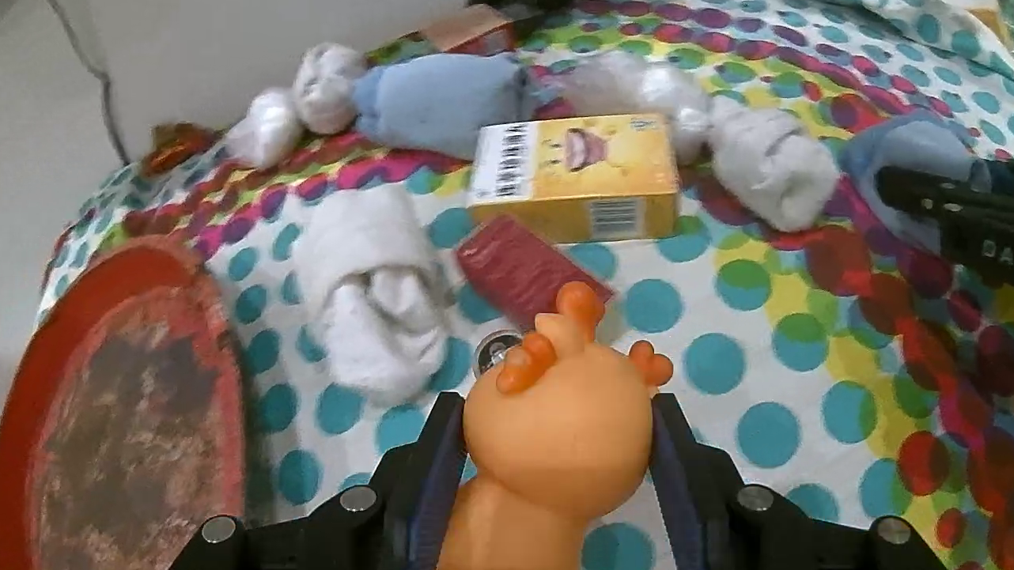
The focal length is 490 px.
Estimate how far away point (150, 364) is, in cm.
21.4
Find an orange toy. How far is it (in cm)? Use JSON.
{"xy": [550, 456], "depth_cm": 9.5}
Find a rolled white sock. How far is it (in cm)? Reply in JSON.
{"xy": [378, 297], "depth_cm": 16.8}
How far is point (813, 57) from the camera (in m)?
0.264
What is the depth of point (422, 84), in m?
0.227
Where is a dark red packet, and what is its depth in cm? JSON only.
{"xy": [532, 277], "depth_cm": 17.1}
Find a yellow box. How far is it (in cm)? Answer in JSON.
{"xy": [576, 183], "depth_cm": 19.3}
